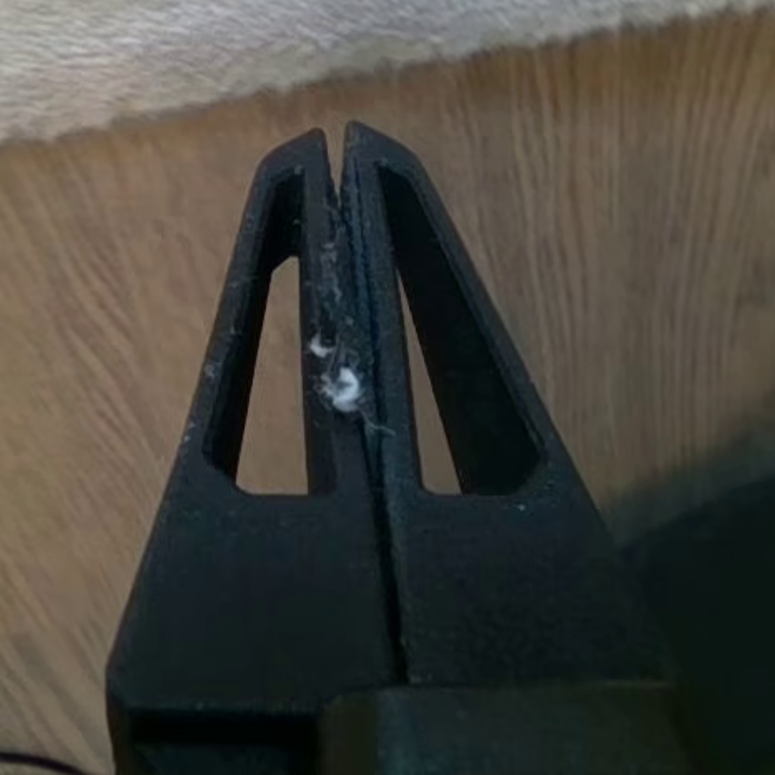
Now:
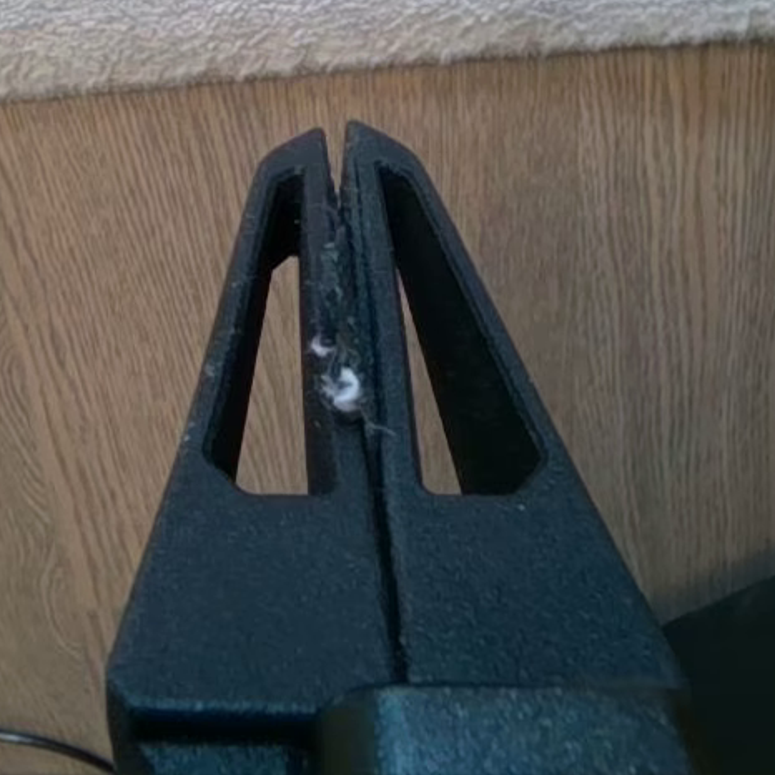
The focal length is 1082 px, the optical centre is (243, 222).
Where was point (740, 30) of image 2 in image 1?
[614, 25]
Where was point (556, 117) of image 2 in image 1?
[416, 125]
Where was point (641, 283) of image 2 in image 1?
[518, 270]
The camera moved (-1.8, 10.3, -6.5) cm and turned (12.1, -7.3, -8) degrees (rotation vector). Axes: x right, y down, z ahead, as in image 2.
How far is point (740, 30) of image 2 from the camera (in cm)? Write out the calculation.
In image 1: (614, 25)
Lens distortion: small
Corrected for the turn = (614, 25) rotated by (-12.1, 7.3, 8) degrees = (780, 316)
Disparity in y = 316 − 30 = 286 px
Pixels from centre = 316 − 222 = 94 px
Depth = (focal length × move down − pixels from centre × move ahead) / disparity = (1082 × 10.3 − 94 × (-6.5)) / 286 = (11144.6 − (-611)) / 286 = 11755.6 / 286 = 41.1 cm
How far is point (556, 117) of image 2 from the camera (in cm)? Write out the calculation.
In image 1: (416, 125)
Lens distortion: small
Corrected for the turn = (416, 125) rotated by (-12.1, 7.3, 8) degrees = (559, 390)
Disparity in y = 390 − 117 = 273 px
Pixels from centre = 390 − 222 = 168 px
Depth = (focal length × move down − pixels from centre × move ahead) / disparity = (1082 × 10.3 − 168 × (-6.5)) / 273 = (11144.6 − (-1092)) / 273 = 12236.6 / 273 = 44.8 cm
